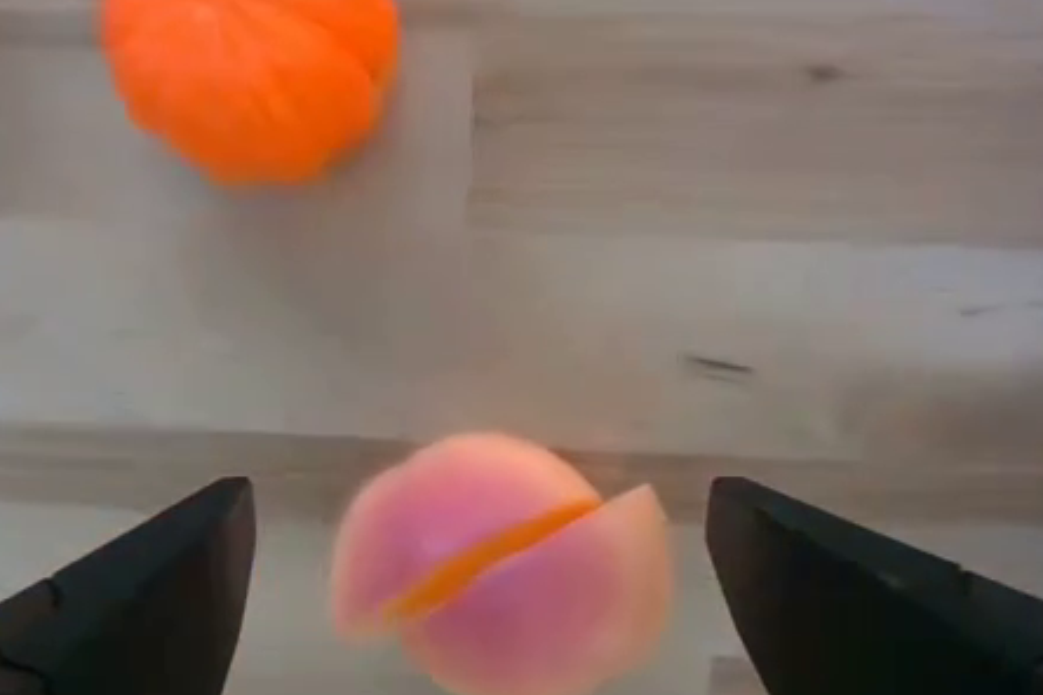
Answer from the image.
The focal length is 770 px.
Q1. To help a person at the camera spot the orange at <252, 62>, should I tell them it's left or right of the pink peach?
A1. Left

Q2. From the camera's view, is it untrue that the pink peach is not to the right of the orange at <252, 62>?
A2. Yes

